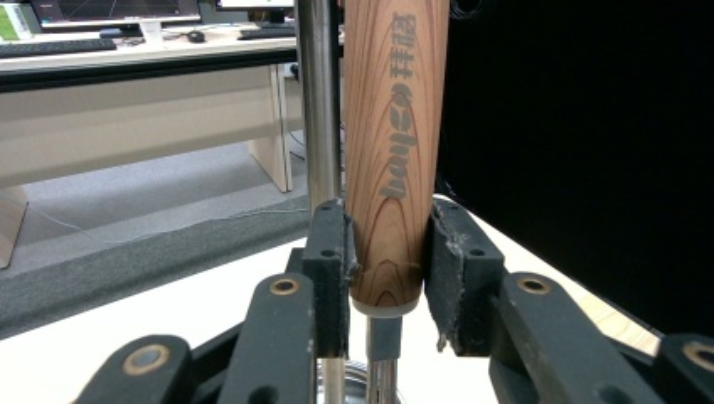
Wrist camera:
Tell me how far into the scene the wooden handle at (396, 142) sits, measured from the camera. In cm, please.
9.1 cm

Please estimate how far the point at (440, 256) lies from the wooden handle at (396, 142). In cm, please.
3.1 cm

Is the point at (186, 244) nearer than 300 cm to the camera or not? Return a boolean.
true

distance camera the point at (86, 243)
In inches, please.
57.9 in

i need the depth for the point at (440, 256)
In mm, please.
92 mm

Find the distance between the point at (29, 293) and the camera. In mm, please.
1246 mm

